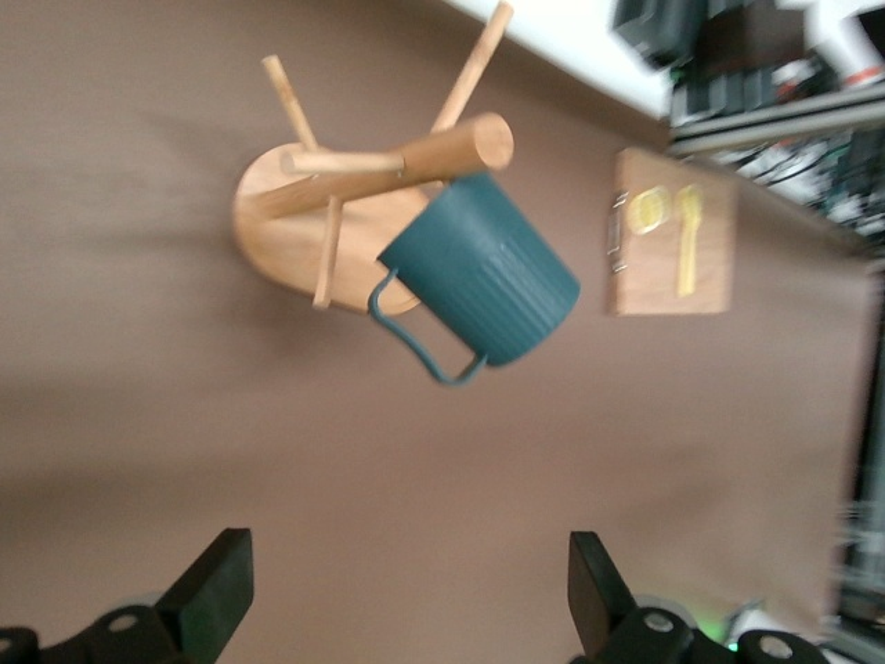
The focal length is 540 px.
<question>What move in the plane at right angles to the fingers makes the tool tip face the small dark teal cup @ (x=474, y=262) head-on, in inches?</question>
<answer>right: 1.0 inches, then up: 3.6 inches</answer>
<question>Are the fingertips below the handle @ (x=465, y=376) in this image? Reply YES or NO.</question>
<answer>YES</answer>
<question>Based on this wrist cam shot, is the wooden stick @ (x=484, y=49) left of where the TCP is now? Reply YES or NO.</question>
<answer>NO</answer>
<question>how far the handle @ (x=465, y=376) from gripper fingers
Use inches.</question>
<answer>6.9 inches</answer>
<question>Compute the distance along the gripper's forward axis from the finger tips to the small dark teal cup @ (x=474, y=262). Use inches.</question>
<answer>5.1 inches</answer>
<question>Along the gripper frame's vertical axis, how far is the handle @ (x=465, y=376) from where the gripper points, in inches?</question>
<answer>up: 0.9 inches</answer>
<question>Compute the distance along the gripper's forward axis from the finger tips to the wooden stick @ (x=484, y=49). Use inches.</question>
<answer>6.0 inches</answer>
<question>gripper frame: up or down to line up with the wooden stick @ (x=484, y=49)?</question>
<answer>up</answer>
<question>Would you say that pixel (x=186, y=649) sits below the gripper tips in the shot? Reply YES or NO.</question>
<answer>YES</answer>
